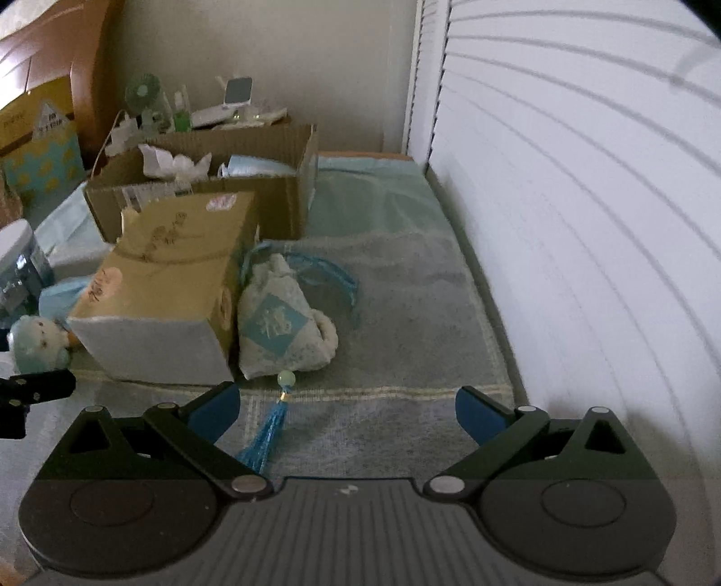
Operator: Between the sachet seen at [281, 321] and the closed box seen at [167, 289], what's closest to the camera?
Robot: Pretty sure it's the closed box.
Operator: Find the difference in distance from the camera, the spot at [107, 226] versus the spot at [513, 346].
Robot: 46 mm, approximately.
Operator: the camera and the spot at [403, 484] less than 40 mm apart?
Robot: no
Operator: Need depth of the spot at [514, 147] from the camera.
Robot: Close to 208 mm.
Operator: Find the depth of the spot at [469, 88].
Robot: I'd estimate 280 mm.
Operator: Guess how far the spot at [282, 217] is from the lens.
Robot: About 263 mm from the camera.
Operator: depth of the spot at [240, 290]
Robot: Roughly 194 mm.
